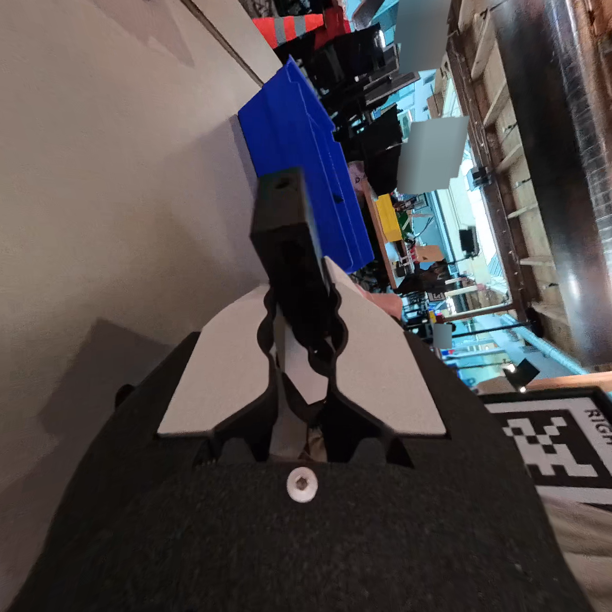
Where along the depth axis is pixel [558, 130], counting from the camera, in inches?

approximately 119.1 in

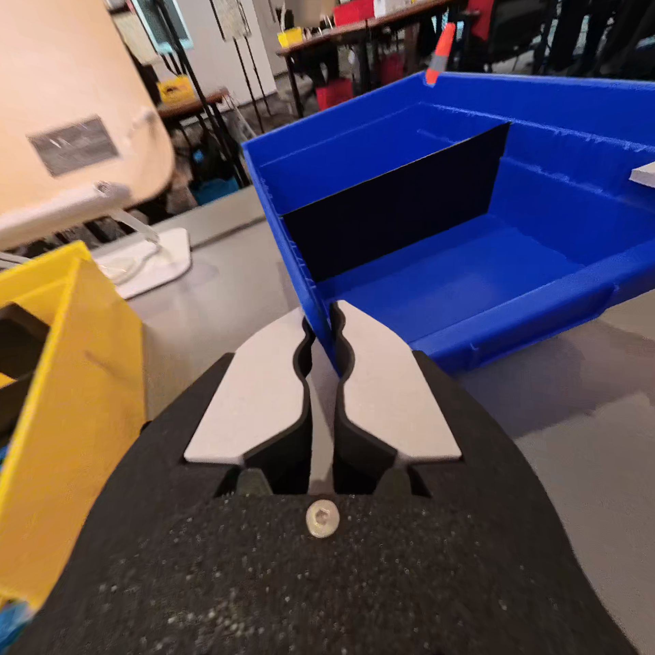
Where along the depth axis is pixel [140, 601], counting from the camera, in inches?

approximately 1.6 in

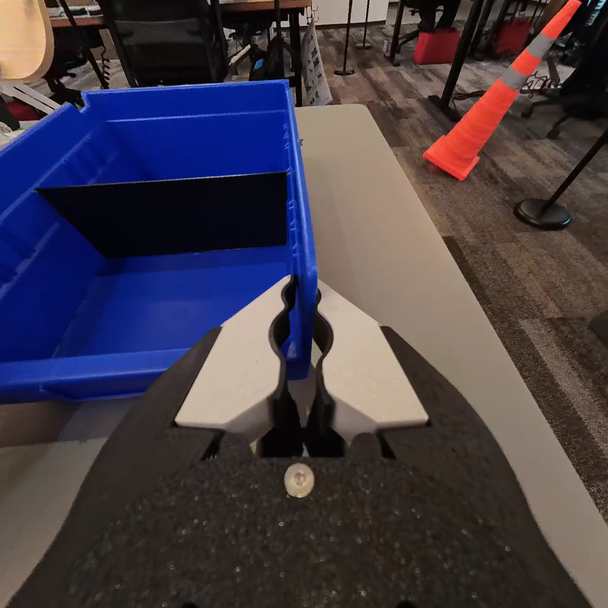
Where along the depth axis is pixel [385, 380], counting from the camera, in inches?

approximately 2.9 in

